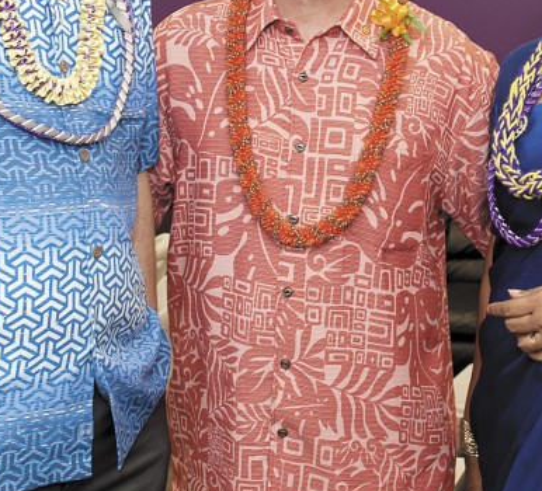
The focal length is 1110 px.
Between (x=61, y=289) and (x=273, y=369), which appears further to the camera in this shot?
(x=273, y=369)

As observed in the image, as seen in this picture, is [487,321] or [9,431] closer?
[9,431]

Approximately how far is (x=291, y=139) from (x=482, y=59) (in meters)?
0.39

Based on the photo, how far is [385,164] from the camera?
1.79 meters

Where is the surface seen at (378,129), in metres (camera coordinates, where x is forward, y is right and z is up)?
(1.77, 0.17, 0.19)

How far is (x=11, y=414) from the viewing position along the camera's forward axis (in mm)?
1413

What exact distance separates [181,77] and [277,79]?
6.9 inches

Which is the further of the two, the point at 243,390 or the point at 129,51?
the point at 243,390

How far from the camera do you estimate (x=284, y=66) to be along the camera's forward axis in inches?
72.0

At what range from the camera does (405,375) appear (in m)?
1.84

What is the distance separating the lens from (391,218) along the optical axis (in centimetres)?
180

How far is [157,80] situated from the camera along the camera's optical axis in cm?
192

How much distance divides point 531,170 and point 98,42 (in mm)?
703

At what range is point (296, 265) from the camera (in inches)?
70.5

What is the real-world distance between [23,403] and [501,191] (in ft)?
2.71

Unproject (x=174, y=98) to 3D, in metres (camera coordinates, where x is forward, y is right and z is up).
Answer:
(1.89, -0.17, 0.25)

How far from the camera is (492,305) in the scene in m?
1.70

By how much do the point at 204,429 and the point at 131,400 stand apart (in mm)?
354

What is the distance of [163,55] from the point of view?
1925mm

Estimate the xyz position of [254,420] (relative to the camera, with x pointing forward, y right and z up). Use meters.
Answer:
(1.83, -0.03, -0.28)

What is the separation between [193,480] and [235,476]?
12cm
